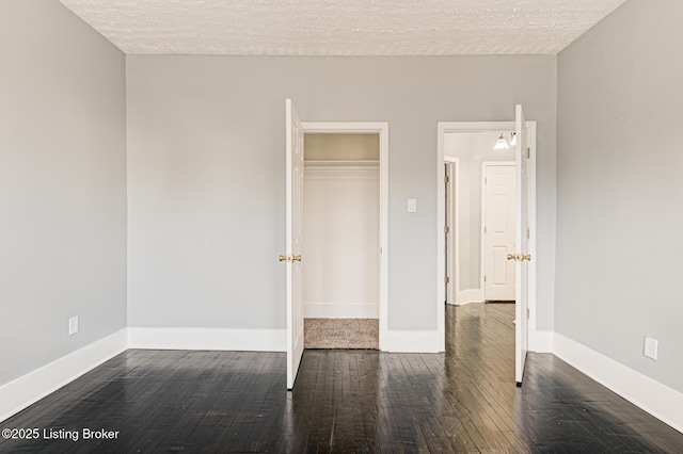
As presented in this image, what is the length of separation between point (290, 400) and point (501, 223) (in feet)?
14.8

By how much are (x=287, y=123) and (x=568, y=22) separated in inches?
87.7

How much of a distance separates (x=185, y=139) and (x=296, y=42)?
1.30 m

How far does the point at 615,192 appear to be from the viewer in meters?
2.94

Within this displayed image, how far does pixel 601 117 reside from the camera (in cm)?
310

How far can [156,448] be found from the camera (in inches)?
83.7

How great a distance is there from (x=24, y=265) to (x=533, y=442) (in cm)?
311

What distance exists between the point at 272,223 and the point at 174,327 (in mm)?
1300

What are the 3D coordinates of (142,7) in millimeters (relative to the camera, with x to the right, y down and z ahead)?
(-1405, -1548, 2967)

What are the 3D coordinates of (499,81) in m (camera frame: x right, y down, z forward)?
(1.41, -1.30, 3.75)

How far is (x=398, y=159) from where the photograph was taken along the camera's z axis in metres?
3.76

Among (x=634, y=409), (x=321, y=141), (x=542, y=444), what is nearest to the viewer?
(x=542, y=444)

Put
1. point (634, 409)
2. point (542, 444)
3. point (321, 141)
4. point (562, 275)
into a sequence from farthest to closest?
point (321, 141) → point (562, 275) → point (634, 409) → point (542, 444)

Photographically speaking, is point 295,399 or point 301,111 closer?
point 295,399

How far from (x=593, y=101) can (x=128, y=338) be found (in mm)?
4345

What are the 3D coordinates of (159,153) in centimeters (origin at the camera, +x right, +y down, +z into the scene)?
(-164, -66, 378)

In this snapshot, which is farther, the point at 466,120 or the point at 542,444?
the point at 466,120

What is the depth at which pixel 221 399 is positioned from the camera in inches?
107

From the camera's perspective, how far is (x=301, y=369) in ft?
10.7

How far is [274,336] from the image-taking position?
377cm

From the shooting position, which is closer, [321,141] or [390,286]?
[390,286]

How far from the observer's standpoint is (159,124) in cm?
377

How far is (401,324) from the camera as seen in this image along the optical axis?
12.4 feet
